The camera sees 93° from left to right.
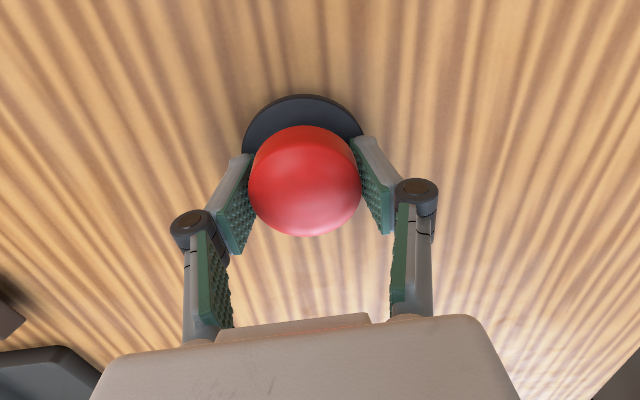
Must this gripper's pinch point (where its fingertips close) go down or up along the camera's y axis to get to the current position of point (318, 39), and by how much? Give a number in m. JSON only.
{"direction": "up", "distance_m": 0.062}

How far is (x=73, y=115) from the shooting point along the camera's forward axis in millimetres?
158

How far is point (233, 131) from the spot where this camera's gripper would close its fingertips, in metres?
0.048

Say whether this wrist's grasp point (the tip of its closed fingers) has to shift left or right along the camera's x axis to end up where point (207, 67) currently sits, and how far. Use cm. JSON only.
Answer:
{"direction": "left", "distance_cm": 4.7}

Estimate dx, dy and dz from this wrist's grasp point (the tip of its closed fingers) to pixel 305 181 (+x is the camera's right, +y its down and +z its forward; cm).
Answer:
(0.1, 0.5, -3.0)

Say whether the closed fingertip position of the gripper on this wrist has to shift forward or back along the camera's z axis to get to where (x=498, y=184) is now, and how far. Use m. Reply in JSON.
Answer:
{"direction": "forward", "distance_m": 0.038}

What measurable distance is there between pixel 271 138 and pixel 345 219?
0.167ft

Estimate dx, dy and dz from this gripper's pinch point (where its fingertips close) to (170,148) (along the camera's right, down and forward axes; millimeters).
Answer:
(-76, -16, 14)

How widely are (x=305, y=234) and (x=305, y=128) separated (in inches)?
1.98

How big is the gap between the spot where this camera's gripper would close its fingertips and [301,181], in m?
0.031

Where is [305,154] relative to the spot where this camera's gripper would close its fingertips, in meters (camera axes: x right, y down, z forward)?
(0.001, -0.005, -0.034)

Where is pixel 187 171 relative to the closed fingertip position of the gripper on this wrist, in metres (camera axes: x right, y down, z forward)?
(-0.071, -0.004, 0.023)

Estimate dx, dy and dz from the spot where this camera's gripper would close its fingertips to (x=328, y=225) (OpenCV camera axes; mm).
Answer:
(11, 25, -13)

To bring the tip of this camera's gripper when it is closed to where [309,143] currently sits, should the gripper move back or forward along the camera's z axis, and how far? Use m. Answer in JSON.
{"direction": "back", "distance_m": 0.033}

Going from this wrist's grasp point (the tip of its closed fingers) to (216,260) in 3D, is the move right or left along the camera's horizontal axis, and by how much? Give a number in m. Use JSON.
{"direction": "left", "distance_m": 0.030}

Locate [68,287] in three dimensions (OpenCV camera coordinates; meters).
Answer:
(-0.195, 0.068, 0.237)

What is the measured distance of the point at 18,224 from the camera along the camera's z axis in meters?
0.198

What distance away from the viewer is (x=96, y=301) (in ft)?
0.815

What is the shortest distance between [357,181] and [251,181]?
46 mm

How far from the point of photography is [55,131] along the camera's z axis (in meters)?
0.163
